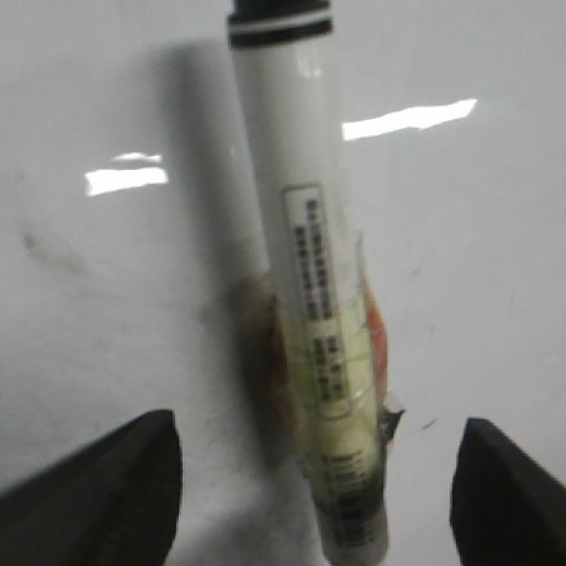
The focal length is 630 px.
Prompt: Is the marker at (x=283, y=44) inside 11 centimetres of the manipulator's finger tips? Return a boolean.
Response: True

